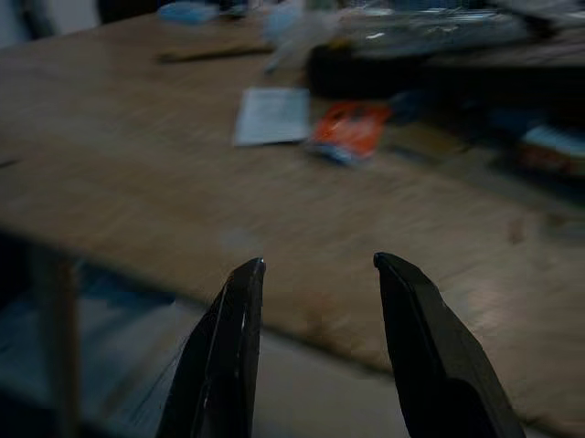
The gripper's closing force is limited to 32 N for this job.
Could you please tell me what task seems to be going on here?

Possibly reaching for tabletop items

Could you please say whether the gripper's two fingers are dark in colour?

Yes, both gripper fingers are dark.

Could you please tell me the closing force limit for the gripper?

32 N

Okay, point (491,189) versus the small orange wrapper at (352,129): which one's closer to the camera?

point (491,189)

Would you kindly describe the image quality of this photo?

Dim and blurry

